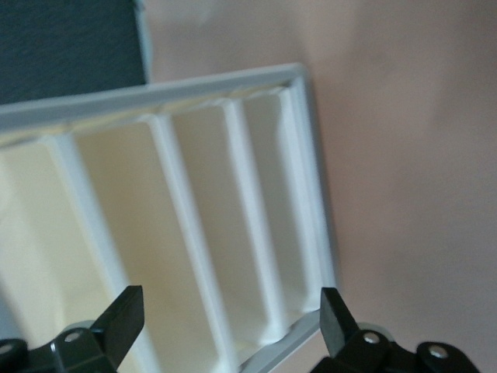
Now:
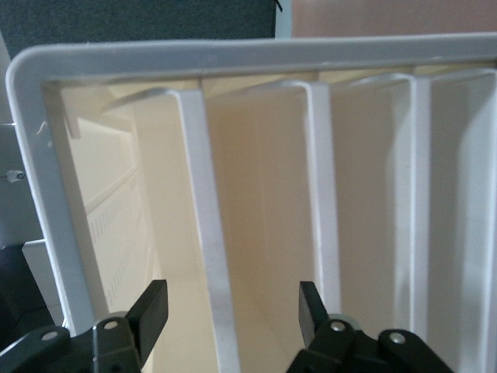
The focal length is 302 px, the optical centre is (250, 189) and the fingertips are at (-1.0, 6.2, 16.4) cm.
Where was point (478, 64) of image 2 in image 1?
[273, 85]
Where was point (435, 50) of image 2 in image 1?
[237, 81]
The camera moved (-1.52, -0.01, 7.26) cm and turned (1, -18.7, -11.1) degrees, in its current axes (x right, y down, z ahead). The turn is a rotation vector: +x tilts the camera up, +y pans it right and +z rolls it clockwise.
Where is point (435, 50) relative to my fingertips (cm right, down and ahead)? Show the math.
Same point in image 1: (237, 81)
Lens distortion: small
Corrected for the turn = (237, 81) rotated by (-1, 18.7, 11.1) degrees = (359, 91)
Disparity in x = 359 - 435 = -76 px
Pixels from centre = 359 - 250 = 109 px
Depth = (focal length * move right - pixels from centre * move ahead) / disparity = (302 * (-1.52) - 109 * 7.26) / (-76) = (-459.04 - 791.34) / (-76) = -1250.38 / (-76) = 16.5 cm
Right of the camera ≈ 10.2 cm
Down from the camera ≈ -7.7 cm
Offset = (right, down, depth) - fingertips = (10.2, -7.7, 16.5) - (-1.0, 6.2, 16.4) = (11.2, -13.9, 0.1) cm
Between the fingers? no
